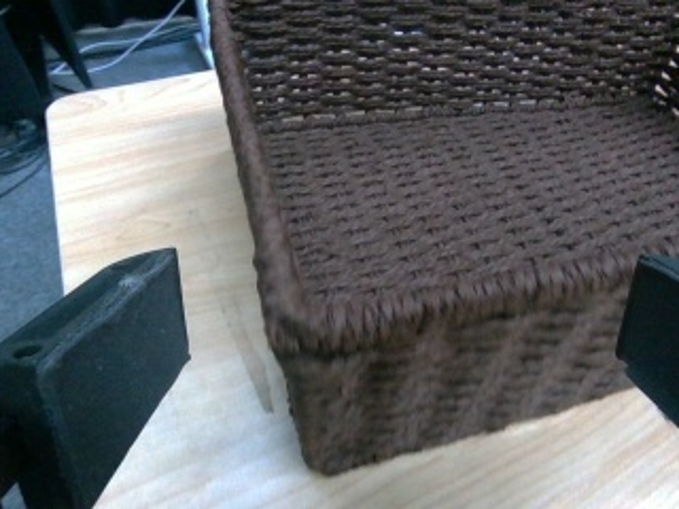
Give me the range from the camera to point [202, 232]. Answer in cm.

I'd say 28.1 centimetres.

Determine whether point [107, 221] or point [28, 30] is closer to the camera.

Point [107, 221] is closer to the camera.

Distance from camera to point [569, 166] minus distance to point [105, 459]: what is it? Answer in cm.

Around 25.5 centimetres deeper.

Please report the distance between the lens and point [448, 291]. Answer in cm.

Point [448, 291] sits about 13.0 centimetres away.

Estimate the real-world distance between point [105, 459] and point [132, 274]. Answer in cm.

That's roughly 2.9 centimetres.

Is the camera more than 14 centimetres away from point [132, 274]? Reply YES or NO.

NO

